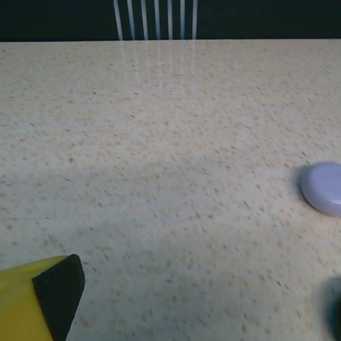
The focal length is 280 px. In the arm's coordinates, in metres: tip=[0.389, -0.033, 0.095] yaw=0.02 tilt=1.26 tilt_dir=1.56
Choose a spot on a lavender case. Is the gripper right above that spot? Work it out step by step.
Lavender case: pixel (332, 188)
Where the gripper would land: (201, 339)
Gap right in the picture ≈ 0.097 m
Gap up in the picture ≈ 0.101 m
Picture right, in the arm's axes = (cos(yaw), sin(yaw)) = (cos(0.02), sin(0.02)) = (1.000, 0.020)
Picture up, in the arm's axes = (-sin(yaw), cos(yaw)) = (-0.020, 1.000)
Move = gap right * picture right + gap up * picture up = 0.097 * (1.000, 0.020) + 0.101 * (-0.020, 1.000) = (0.095, 0.103) m
Target = tip + move = (0.389, -0.033) + (0.095, 0.103) = (0.484, 0.070) m
Distance to move = sqrt(0.095^2 + 0.103^2) = 0.140 m
Lined up (within 0.02 m)? 0.140 >= 0.02, so no
